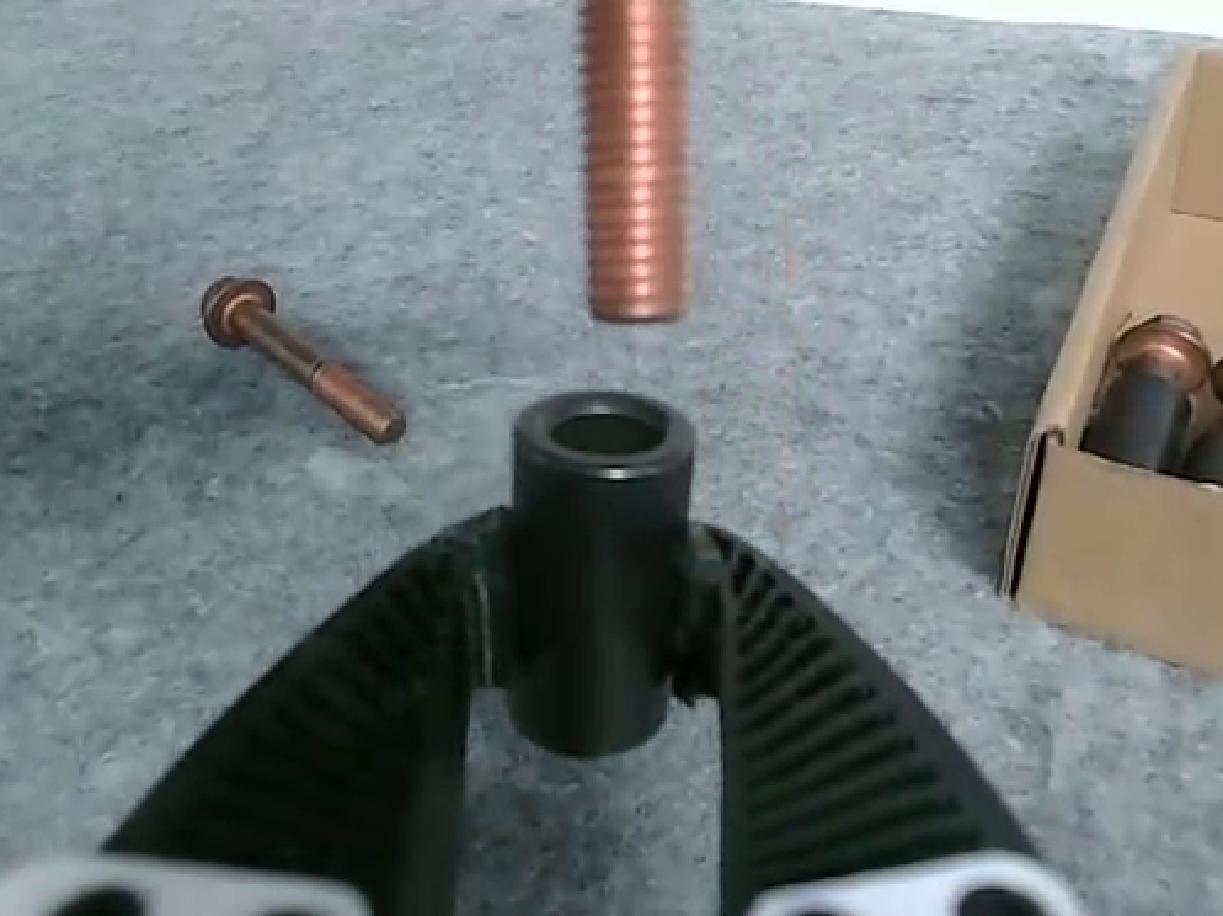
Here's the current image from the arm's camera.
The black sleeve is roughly 0.019 metres across.
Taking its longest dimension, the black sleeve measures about 0.039 metres.
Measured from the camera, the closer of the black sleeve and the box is the black sleeve.
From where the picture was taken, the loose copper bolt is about 0.279 metres away.
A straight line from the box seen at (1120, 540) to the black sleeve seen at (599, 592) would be 0.118 metres long.
